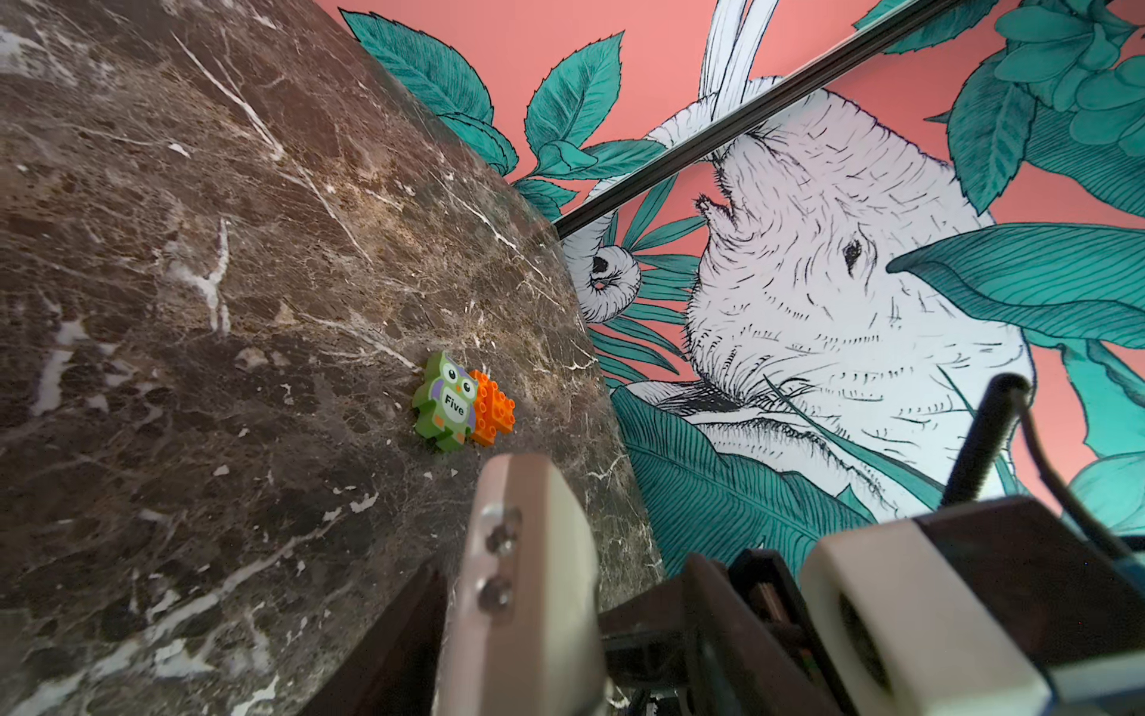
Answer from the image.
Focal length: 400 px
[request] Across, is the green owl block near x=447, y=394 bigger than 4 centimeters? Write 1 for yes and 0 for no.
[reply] 1
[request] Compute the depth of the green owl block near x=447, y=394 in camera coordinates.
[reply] 329 millimeters.
